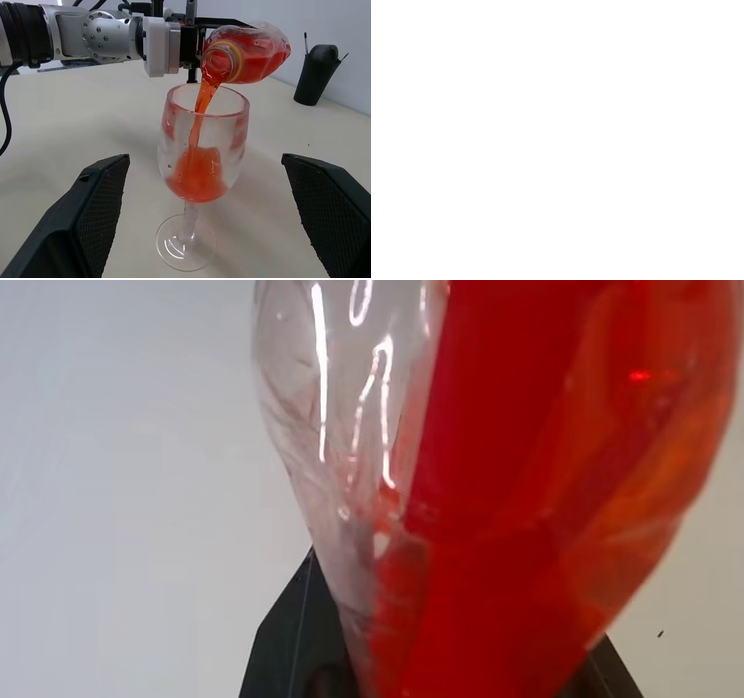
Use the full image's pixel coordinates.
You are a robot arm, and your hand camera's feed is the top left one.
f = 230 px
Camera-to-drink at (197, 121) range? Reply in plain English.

The drink at (197, 121) is at a depth of 6.0in.

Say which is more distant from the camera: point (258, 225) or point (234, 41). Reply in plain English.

Of point (258, 225) and point (234, 41), the one farther from the camera is point (258, 225).

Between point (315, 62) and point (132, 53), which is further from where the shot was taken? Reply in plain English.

As for point (132, 53) and point (315, 62), the farther away is point (315, 62).

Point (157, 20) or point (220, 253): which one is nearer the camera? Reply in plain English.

Looking at point (157, 20) and point (220, 253), what sits nearer the lens is point (157, 20).

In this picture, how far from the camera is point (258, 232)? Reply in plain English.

In this image, the depth of point (258, 232) is roughly 11.0in.

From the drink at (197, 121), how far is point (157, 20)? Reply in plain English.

From the drink at (197, 121) to point (157, 20) it is 4.0in.

